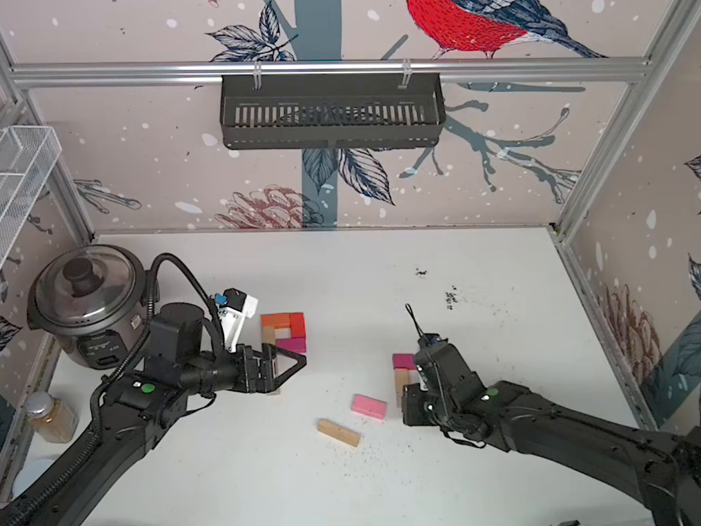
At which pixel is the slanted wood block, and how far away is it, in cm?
(328, 429), 90.7 cm
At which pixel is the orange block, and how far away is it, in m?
(276, 321), 1.058 m
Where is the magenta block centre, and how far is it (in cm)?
(299, 346), 101.5 cm
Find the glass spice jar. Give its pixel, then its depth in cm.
(51, 418), 84.4 cm
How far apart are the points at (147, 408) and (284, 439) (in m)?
0.39
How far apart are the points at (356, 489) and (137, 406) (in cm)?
44.7
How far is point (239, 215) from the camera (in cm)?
125.7
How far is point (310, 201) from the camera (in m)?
1.23
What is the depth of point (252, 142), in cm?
93.2
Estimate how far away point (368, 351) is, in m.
1.02
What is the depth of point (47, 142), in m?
0.91
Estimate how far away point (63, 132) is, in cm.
107.6
